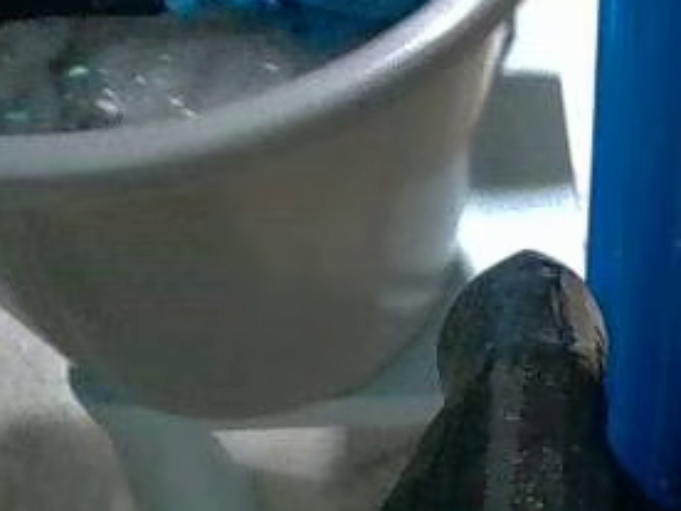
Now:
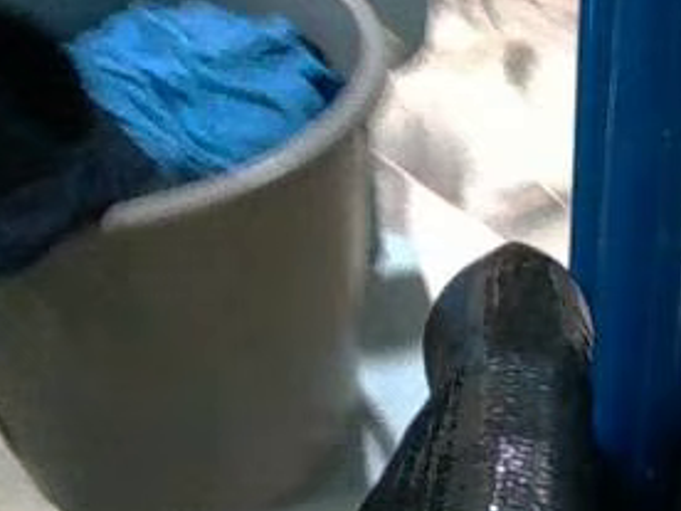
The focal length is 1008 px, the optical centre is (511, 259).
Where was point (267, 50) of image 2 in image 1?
out of view
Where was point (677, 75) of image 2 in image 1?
on the gripper
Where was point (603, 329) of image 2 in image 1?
on the gripper
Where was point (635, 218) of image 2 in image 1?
on the gripper
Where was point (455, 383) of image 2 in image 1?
on the gripper
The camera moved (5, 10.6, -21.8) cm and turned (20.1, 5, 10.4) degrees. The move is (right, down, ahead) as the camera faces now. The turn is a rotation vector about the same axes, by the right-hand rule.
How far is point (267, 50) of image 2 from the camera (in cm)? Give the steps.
Same point in image 1: out of view, so can't triangulate
Depth by eye ~ 65.7 cm
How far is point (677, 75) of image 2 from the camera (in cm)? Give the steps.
Same point in image 1: it moves with the camera, so can't triangulate
Depth by eye ~ 6.4 cm
